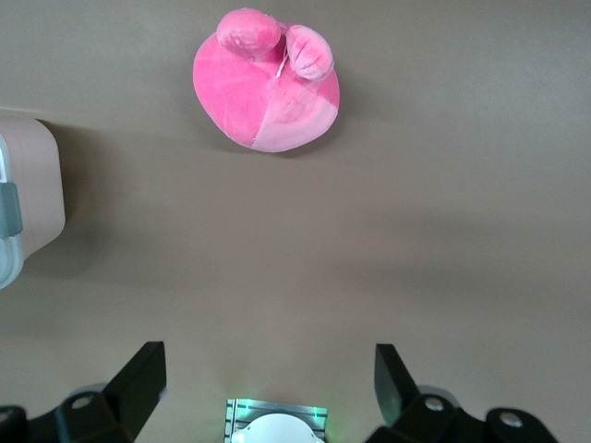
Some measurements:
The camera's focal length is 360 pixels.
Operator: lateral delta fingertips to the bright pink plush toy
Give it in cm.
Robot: Left by 2.1 centimetres.
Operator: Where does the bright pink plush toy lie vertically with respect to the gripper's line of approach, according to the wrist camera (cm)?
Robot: Up by 18.3 centimetres.
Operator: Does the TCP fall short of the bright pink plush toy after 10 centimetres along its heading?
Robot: Yes.
